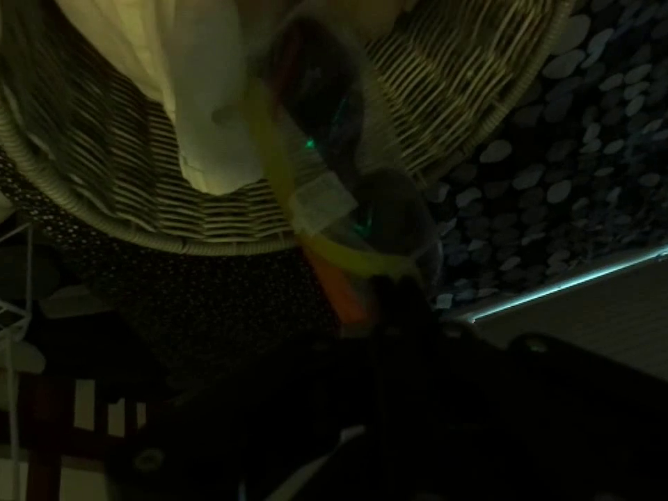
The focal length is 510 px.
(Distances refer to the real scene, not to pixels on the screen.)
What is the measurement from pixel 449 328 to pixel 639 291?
1.227m

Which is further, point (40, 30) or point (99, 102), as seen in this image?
point (99, 102)

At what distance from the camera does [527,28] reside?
29.1 centimetres

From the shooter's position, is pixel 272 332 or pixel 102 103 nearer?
pixel 102 103

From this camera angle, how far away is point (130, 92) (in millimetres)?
338

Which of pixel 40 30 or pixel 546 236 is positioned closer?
pixel 40 30

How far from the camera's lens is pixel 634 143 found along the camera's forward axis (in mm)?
800

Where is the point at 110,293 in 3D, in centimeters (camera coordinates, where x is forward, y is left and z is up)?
(58.2, 26.3, -5.0)

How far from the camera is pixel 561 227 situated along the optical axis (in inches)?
38.26

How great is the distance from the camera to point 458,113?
33.9 centimetres

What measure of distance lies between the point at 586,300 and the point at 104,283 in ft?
3.456

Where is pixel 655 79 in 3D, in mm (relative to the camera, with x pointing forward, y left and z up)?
(693, -413, 221)

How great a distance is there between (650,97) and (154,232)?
2.315ft

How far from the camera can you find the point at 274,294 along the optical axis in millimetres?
642

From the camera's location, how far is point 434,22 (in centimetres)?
34.7

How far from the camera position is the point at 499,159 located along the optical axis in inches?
29.59

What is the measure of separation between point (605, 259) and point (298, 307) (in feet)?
2.557

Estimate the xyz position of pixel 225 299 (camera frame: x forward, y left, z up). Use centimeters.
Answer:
(62.6, 13.5, -6.1)

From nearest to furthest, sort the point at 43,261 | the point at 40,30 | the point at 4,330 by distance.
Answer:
the point at 40,30
the point at 4,330
the point at 43,261

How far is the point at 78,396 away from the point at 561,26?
1.119 m

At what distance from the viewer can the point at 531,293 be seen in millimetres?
1212

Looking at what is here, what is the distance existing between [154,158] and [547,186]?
688mm

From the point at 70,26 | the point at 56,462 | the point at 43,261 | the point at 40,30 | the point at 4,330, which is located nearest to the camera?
the point at 40,30
